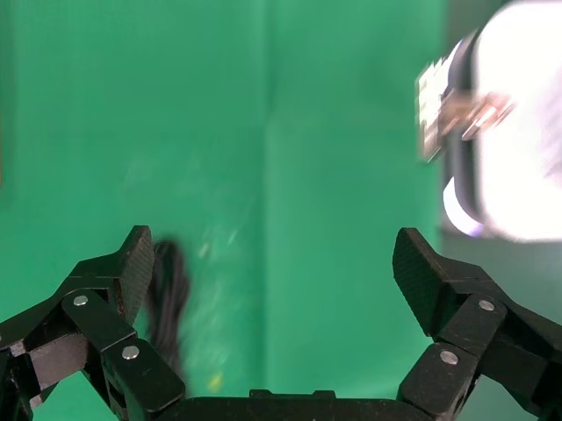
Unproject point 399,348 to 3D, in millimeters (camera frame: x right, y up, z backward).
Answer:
(100, -118, -330)

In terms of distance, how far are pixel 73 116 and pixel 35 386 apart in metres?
0.275

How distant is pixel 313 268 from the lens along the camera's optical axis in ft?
1.066

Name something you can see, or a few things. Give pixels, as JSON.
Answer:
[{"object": "cable", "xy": [168, 298]}]

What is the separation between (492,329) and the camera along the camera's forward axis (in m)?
0.098

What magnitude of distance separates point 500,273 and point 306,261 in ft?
0.527

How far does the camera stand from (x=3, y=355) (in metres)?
0.082

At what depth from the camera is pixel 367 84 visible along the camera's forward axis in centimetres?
32.0

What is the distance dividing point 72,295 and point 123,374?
3.7 cm

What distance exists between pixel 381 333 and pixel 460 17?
268 mm

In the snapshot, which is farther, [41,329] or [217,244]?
[217,244]

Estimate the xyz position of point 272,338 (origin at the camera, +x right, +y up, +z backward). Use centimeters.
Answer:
(-0.8, -11.0, -32.6)

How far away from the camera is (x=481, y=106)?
0.322 m

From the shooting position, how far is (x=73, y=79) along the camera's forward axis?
31.0cm

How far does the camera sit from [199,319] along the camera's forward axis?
323 millimetres

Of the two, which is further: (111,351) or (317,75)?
(317,75)

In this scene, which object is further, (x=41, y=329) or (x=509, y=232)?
(x=509, y=232)

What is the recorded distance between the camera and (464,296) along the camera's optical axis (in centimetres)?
11.6
